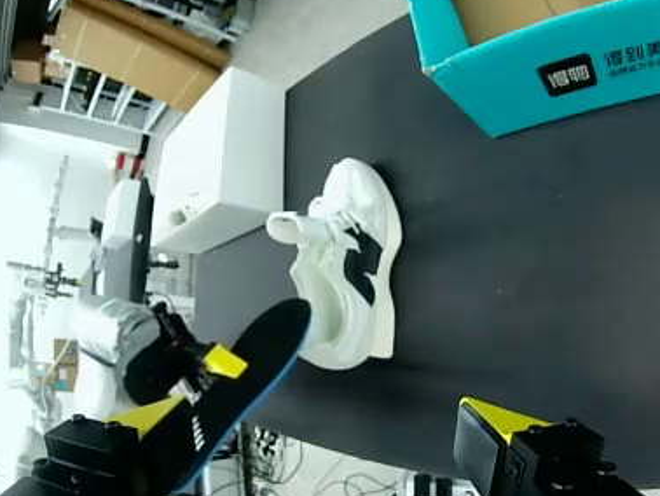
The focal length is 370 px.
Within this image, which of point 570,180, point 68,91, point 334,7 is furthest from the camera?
point 68,91

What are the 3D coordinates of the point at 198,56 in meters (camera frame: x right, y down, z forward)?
(-1.272, -1.889, 3.113)

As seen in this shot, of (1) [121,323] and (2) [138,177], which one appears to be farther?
(2) [138,177]

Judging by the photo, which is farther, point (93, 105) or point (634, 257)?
point (93, 105)

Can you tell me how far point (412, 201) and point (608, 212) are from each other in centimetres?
25.7

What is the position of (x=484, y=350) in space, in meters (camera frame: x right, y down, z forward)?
(0.175, 0.113, 0.381)

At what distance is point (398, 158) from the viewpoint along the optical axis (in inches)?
20.29

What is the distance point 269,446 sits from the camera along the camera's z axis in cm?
176.0

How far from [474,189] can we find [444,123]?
110 millimetres

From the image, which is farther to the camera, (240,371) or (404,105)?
(404,105)

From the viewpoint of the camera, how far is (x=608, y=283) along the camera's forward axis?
0.958 ft

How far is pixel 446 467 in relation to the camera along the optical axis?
0.380 meters

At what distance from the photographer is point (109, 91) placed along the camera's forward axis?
4.335 meters

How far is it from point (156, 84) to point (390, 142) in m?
3.620

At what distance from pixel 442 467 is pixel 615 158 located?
1.349 ft

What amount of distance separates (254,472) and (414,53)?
214.0 centimetres

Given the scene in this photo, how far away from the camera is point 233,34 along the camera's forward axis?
3.163 meters

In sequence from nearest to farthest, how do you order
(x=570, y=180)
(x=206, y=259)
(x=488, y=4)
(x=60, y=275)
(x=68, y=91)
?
1. (x=570, y=180)
2. (x=488, y=4)
3. (x=206, y=259)
4. (x=60, y=275)
5. (x=68, y=91)

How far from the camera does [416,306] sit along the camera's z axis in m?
0.458

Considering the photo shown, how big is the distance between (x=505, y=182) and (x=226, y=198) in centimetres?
43.3

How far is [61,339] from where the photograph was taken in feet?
11.091

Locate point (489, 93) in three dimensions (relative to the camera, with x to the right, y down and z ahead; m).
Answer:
(0.160, -0.158, 0.325)

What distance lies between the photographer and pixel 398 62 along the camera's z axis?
1.785 feet
